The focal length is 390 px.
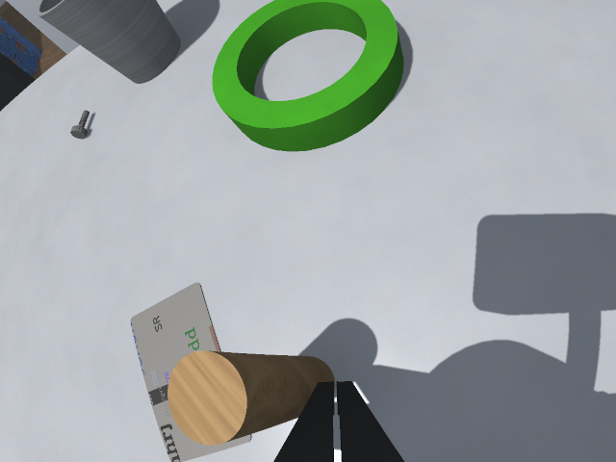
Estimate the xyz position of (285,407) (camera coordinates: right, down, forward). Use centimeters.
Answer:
(-0.8, 5.4, 11.4)

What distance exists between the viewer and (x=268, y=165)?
0.211m

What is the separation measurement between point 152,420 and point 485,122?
0.768 feet

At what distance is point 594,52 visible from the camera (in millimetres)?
166

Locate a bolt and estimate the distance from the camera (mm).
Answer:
[81, 129], 275 mm

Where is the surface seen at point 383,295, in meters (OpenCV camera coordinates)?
(0.033, 0.028, 0.168)

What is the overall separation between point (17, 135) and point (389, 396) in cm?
44.1

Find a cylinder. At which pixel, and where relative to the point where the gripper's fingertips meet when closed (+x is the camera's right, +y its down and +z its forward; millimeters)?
[240, 393], offset (-27, -17, -45)

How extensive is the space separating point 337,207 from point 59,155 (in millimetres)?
261

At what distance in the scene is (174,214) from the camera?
223mm

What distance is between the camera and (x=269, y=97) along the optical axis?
226 mm

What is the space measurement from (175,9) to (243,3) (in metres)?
0.079

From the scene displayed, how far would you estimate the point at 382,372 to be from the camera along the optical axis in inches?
6.22

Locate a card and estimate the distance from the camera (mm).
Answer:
(162, 350), 197 mm

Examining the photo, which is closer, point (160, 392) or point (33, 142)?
point (160, 392)

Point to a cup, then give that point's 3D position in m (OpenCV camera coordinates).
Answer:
(117, 33), at (-0.131, -0.132, 0.223)

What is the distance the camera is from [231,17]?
269 millimetres

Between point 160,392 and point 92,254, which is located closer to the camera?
point 160,392

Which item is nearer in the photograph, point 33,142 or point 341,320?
point 341,320

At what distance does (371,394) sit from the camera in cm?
15.7

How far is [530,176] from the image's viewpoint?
16.1 cm
